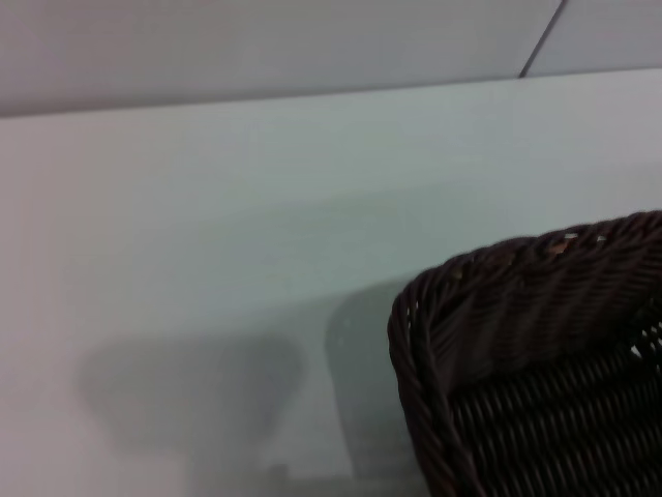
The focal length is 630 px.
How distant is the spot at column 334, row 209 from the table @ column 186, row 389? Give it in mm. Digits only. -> 154
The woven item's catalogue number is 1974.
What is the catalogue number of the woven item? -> Its catalogue number is 1974.
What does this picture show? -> It shows part of a dark brown woven basket on a plain white surface.
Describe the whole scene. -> A dark woven basket with a braided rim sits at the lower right, partly out of frame. Soft grey shadows fall across the pale surface to its left. Along the top is a light grey area with a thin dark line near the right.
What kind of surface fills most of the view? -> It is a smooth, plain white surface.
